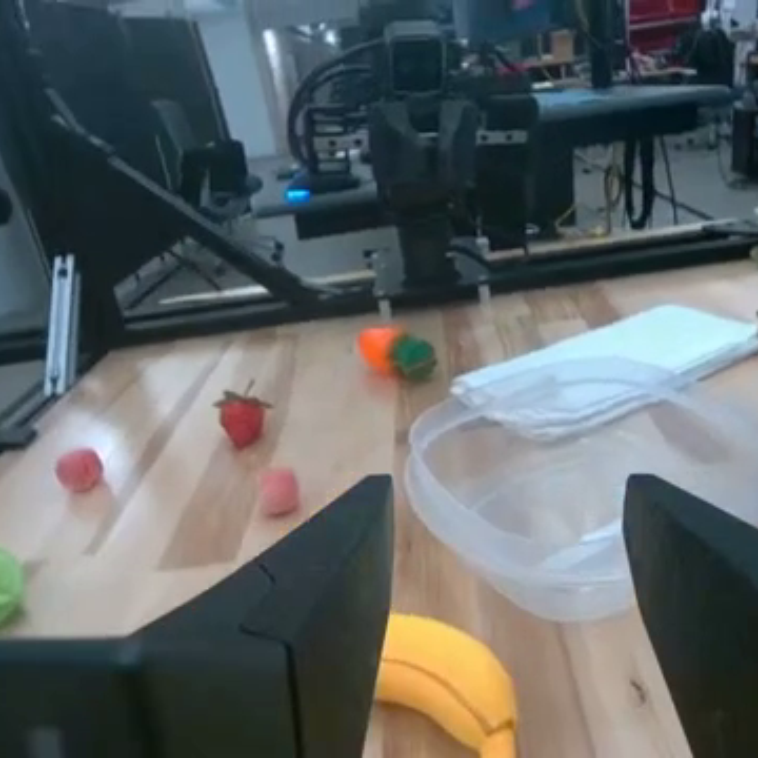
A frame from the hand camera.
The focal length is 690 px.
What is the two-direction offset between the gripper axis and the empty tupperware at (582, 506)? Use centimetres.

Right by 6.5 cm / down by 14.0 cm.

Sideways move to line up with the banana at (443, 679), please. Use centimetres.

Left by 1.1 cm.

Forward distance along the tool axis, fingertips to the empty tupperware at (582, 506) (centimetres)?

23.7 cm.

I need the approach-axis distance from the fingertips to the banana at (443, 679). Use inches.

4.1 in.

